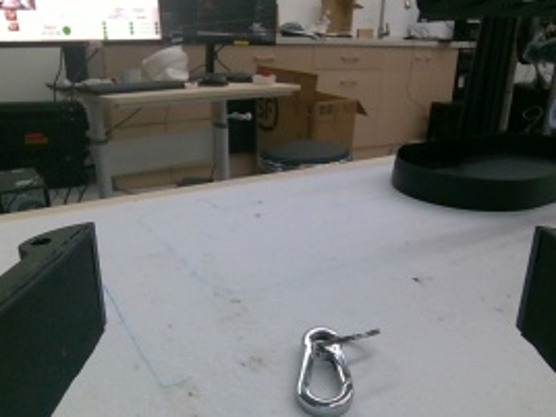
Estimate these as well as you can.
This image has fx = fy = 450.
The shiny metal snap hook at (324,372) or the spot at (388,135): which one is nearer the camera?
Between the shiny metal snap hook at (324,372) and the spot at (388,135), the lens is nearest to the shiny metal snap hook at (324,372).
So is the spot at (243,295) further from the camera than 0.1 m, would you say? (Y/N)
Y
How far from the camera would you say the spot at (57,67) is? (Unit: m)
The camera sees the spot at (57,67) at a depth of 2.73 m.
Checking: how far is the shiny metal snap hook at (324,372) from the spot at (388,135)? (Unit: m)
The actual distance between the shiny metal snap hook at (324,372) and the spot at (388,135) is close to 3.23 m.
